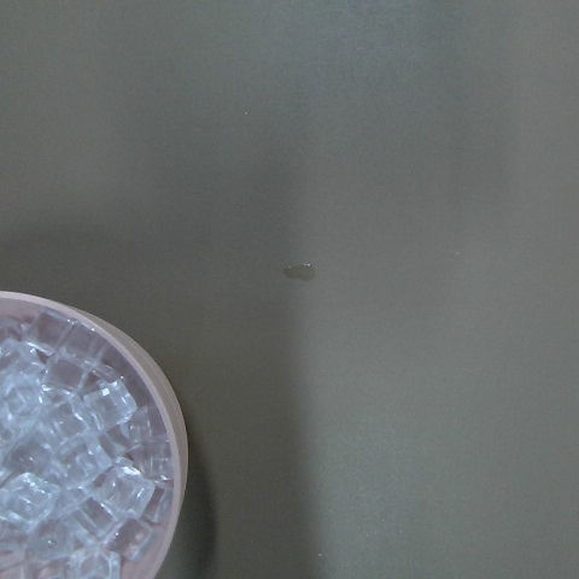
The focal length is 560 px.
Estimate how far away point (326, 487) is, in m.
0.39
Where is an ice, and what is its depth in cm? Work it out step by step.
Pixel: (132, 539)
Edge pixels: (121, 554), (141, 524)
Size in the image = √((141 − 121)² + (554 − 524)²) = 36 px
Real size ≈ 2.2 cm
Distance = focal length × real size / size in the image = 560 × 2.2 / 36 = 34.2 cm
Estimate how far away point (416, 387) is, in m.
0.39
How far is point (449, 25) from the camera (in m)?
0.38
